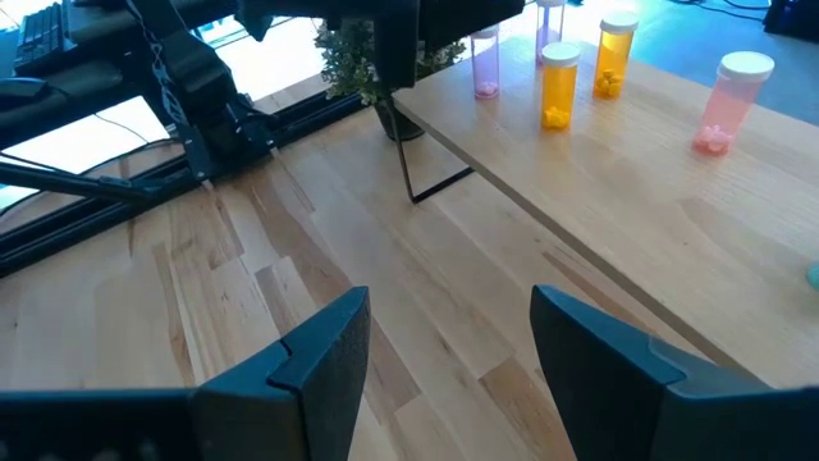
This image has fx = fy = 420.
<question>Sliding the white cap at column 746, row 65 straight sideways out of the frame, which way is the shorter trip, left or right?</question>
<answer>right</answer>
<question>One person says the white cap at column 746, row 65 is left of the white-capped pink medicine bottle at column 550, row 27 in the camera view; another says right. Which word did the mistaken person use: right or left?</question>
<answer>left</answer>
<question>Would the white-capped pink medicine bottle at column 550, row 27 appear on the right or left if this photo were shown mirrored?</question>
<answer>left</answer>
